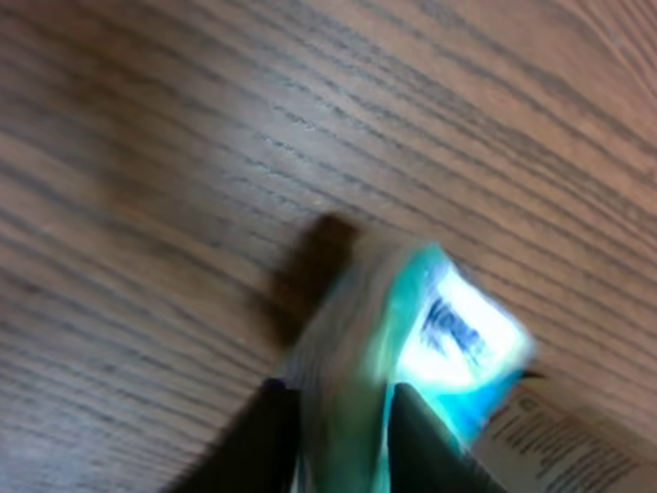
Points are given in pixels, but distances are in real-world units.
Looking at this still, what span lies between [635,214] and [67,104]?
18.9 centimetres

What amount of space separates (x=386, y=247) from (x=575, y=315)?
87 mm

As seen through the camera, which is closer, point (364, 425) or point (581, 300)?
point (364, 425)

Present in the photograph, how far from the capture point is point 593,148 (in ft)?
0.500

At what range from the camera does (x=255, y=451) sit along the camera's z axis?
0.212 ft

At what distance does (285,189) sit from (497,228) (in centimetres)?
7.3

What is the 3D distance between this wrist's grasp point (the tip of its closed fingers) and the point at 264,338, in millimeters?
42

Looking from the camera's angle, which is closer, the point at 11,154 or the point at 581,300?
the point at 11,154

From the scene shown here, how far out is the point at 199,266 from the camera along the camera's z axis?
0.120m

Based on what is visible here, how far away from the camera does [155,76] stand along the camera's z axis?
4.23 inches

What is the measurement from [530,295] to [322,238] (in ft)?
0.271

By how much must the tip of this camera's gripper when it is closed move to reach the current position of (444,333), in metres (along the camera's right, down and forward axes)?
(0.029, -0.011, 0.022)

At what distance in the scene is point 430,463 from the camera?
61 millimetres

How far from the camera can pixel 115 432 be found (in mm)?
124

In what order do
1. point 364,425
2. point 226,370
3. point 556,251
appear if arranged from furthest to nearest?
1. point 556,251
2. point 226,370
3. point 364,425

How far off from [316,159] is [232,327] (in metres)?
0.053

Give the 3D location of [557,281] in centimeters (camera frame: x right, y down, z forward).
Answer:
(8.4, 1.3, 16.1)

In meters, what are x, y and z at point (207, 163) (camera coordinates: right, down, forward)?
(-0.031, -0.021, 0.115)

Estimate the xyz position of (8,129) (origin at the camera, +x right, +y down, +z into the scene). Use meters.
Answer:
(-0.072, -0.026, 0.101)

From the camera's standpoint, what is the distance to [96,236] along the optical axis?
111 mm

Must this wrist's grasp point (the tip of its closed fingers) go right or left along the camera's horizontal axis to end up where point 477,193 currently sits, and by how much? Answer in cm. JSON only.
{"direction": "right", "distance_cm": 4.7}

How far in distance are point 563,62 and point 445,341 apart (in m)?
0.099

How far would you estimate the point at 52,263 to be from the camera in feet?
0.360

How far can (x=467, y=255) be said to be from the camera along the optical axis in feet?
0.479

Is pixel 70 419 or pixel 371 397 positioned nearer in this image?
pixel 371 397

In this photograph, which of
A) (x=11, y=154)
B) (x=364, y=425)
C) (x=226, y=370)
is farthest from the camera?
(x=226, y=370)

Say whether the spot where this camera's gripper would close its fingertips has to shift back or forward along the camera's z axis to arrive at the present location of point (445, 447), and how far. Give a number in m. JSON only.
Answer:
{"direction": "back", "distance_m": 0.030}
